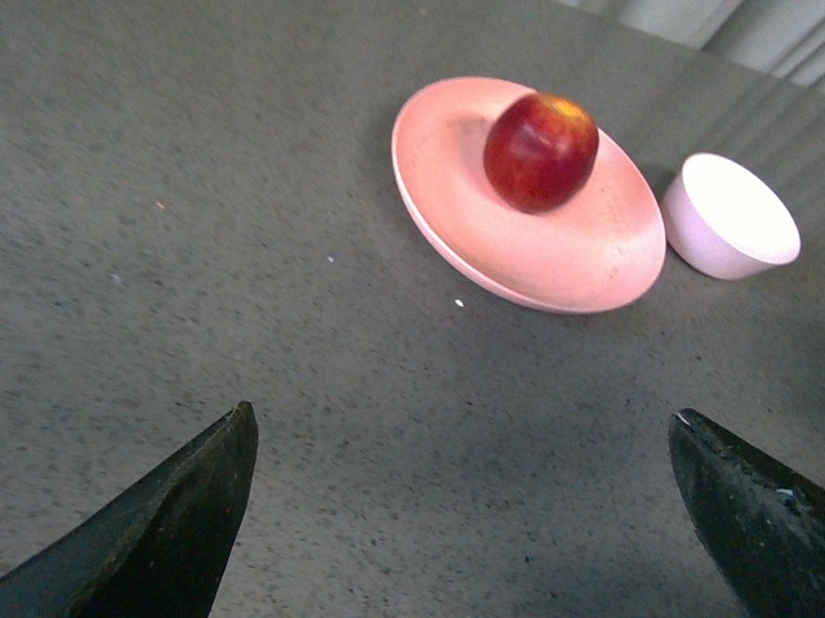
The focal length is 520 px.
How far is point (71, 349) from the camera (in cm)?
24.3
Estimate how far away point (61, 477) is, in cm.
21.8
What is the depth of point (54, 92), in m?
0.314
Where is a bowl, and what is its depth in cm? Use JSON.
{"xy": [735, 225], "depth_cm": 46.3}
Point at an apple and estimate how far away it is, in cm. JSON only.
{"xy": [543, 142], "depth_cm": 34.3}
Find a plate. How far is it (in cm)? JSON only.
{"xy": [588, 256], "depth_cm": 39.0}
